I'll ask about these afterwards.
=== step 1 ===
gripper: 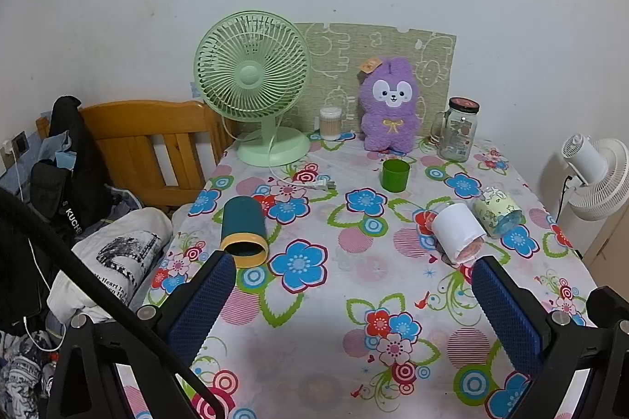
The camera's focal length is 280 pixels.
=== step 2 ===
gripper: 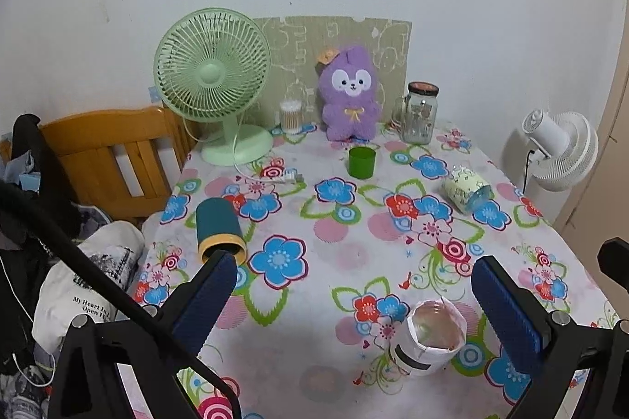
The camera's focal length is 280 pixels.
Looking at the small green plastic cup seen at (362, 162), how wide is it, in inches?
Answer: 2.2 in
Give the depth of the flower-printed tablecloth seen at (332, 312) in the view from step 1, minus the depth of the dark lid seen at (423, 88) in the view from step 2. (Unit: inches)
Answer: -11.3 in
